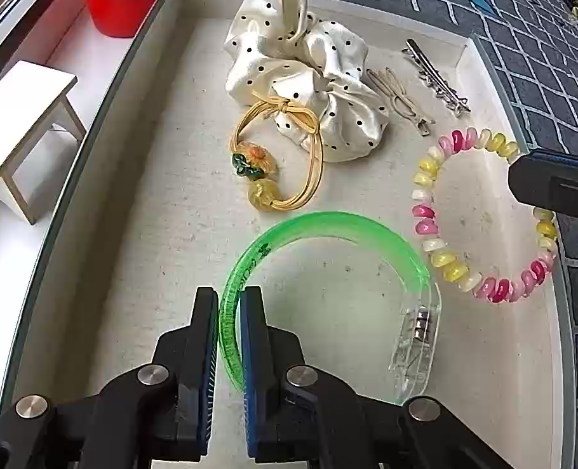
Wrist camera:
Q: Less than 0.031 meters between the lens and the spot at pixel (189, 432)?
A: No
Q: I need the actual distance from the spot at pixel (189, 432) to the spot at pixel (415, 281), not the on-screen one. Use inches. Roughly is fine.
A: 4
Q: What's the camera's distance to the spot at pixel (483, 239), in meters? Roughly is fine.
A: 0.19
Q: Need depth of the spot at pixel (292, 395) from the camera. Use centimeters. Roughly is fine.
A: 8
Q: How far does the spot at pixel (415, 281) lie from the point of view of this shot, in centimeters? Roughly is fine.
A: 14
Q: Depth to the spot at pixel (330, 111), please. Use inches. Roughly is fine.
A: 7
